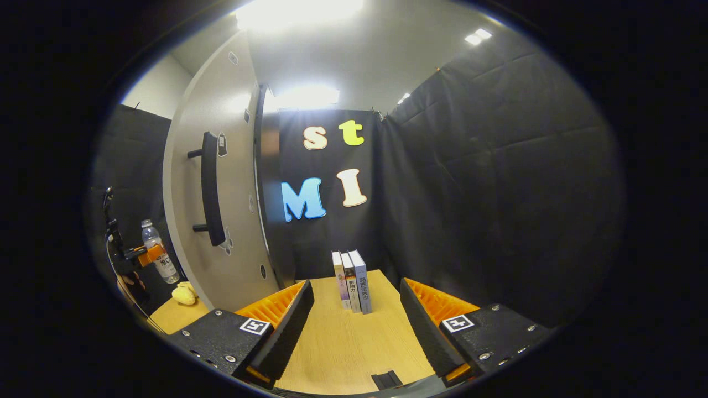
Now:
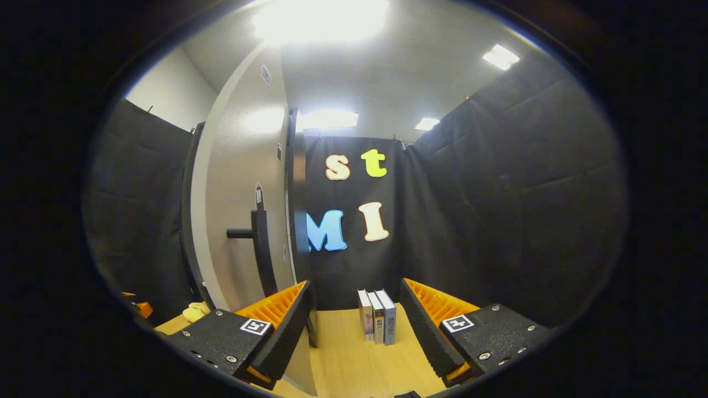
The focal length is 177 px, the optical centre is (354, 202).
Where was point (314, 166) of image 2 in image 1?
[292, 137]
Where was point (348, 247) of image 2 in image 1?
[327, 214]
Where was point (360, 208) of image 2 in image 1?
[338, 175]
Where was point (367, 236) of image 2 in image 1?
[345, 202]
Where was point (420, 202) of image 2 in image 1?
[397, 168]
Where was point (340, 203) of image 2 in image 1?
[318, 171]
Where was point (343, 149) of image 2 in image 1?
[320, 121]
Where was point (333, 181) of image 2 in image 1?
[311, 150]
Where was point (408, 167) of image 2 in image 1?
[385, 135]
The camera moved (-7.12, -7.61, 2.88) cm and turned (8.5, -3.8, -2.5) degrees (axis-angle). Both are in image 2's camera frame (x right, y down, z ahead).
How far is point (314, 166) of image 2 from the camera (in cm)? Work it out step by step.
Match in image 1: (292, 137)
Lens distortion: too large to triangulate
Depth ≈ 126.7 cm
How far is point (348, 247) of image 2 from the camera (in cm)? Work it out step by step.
Match in image 1: (327, 214)
Lens distortion: too large to triangulate
Depth ≈ 110.8 cm
